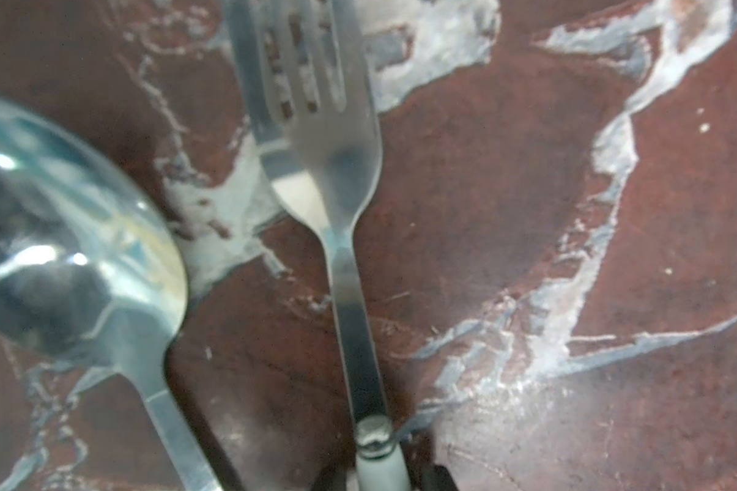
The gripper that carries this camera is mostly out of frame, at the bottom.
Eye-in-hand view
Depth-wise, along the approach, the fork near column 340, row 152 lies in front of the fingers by 1.5 centimetres.
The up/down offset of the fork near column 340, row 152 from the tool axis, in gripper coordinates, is 6.8 centimetres up.
